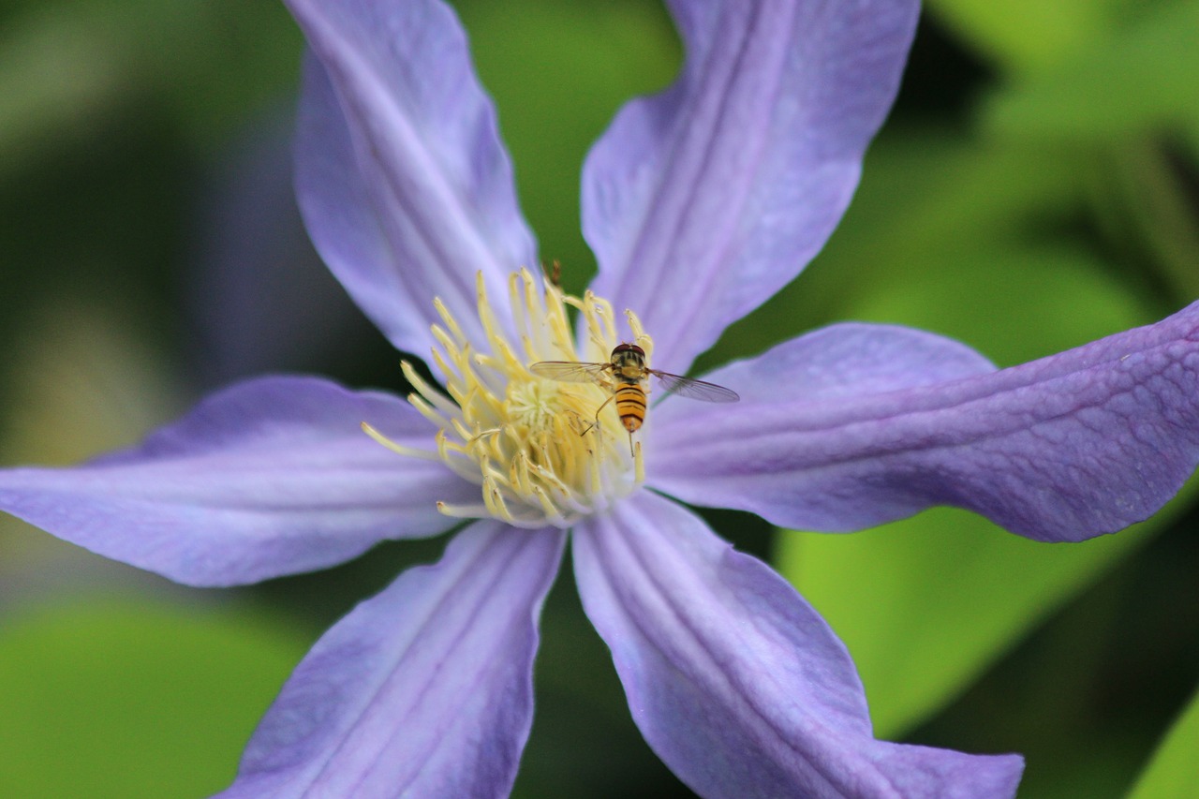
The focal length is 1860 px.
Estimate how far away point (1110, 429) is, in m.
0.131
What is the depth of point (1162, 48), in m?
0.168
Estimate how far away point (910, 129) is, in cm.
20.2
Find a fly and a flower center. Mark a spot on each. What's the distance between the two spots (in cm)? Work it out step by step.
Fly: pixel (629, 383), depth ≈ 15.0 cm
Flower center: pixel (527, 409), depth ≈ 15.6 cm
Gap across the image ≈ 0.9 cm
Depth gap = 15.6 - 15.0 = 0.6 cm
Total distance = √(gap across the image² + depth gap²) = √(0.9² + 0.6²) = 1.1 cm
